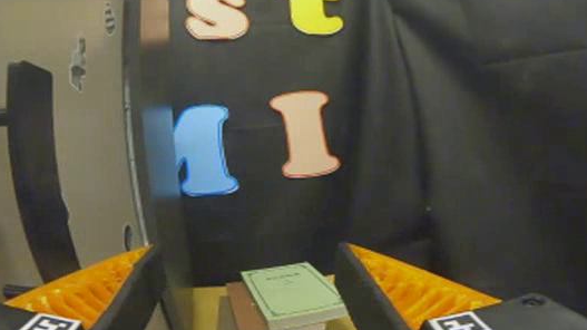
Prompt: Give me the depth of point [217, 322].
Options: 735 millimeters | 1291 millimeters | 419 millimeters
Response: 735 millimeters

Prompt: Depth order question: does point [205, 69] come after point [134, 57] going away from the camera?
Options: No | Yes
Response: Yes

Prompt: What is the direct line distance between point [260, 103] and point [260, 32]?
Options: 67 millimeters | 125 millimeters | 232 millimeters
Response: 232 millimeters

Prompt: Tell me the distance from the camera to point [260, 103].
Options: 520 millimeters | 940 millimeters | 1701 millimeters | 3078 millimeters
Response: 940 millimeters

Prompt: From the camera, how far is point [260, 32]?
Options: 250 millimeters | 484 millimeters | 937 millimeters | 130 millimeters
Response: 937 millimeters

